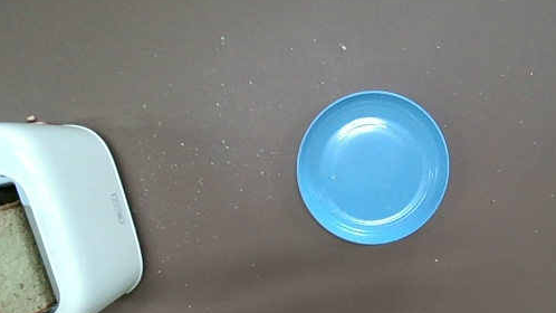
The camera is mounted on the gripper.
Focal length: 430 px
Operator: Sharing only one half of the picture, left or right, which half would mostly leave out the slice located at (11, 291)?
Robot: Right
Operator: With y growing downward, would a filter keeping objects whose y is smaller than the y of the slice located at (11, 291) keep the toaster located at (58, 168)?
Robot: Yes
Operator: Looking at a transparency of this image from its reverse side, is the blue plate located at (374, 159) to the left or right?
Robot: Left
